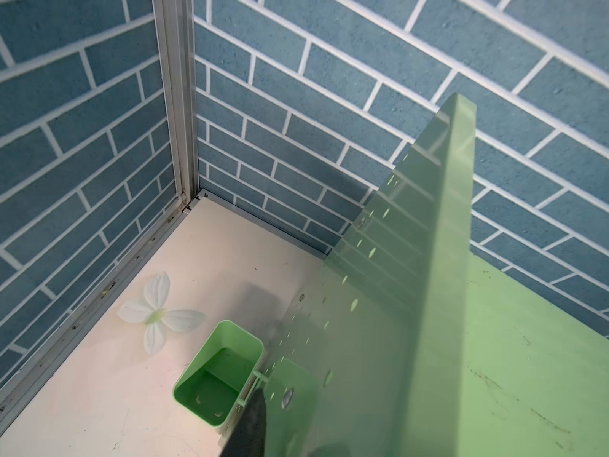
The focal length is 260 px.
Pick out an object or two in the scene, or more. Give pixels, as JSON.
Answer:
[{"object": "green cup", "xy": [217, 380]}]

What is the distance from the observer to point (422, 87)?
11.83 inches

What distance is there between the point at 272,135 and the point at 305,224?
0.173 meters

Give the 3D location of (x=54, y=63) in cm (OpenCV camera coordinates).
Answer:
(-22.5, -13.8, 23.6)

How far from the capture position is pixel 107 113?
306 millimetres

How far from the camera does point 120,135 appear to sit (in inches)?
13.28

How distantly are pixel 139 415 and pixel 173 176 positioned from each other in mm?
367

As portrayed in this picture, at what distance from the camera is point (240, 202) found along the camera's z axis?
531 mm

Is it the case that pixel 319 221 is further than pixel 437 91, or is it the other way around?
pixel 319 221

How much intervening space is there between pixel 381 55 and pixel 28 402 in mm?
549

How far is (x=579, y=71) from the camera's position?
25.3 centimetres

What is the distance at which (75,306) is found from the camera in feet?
1.233

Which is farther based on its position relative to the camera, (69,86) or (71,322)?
(71,322)

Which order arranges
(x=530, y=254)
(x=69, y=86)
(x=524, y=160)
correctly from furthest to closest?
(x=530, y=254) → (x=524, y=160) → (x=69, y=86)

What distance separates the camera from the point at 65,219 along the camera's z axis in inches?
11.92

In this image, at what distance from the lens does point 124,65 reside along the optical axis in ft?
1.004

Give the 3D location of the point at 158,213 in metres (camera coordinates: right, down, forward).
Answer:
(-0.285, -0.024, 0.493)

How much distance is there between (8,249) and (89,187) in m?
0.100
